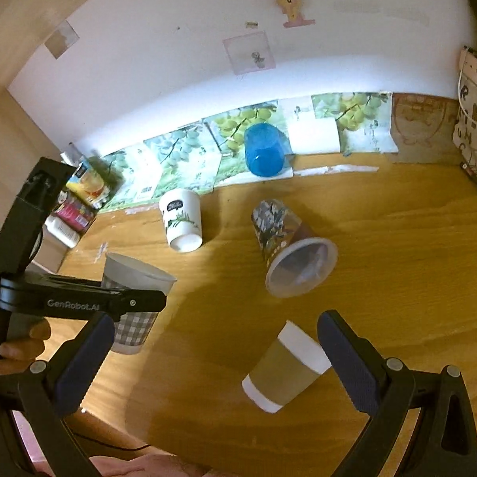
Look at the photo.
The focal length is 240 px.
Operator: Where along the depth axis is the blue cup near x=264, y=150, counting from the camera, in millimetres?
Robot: 382
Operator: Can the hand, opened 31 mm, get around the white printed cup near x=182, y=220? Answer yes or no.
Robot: no
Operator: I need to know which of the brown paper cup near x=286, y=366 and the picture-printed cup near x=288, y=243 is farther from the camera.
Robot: picture-printed cup
